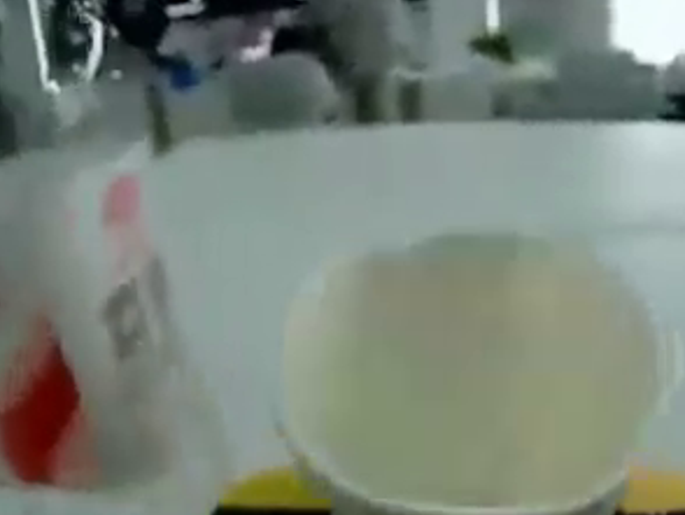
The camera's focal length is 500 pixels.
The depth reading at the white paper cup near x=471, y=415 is 11 centimeters.
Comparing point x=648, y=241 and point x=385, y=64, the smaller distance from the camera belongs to point x=648, y=241.
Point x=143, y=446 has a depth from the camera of 8 centimeters.
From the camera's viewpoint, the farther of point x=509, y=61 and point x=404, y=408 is point x=509, y=61.
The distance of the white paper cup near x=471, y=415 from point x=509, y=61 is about 350 centimeters.
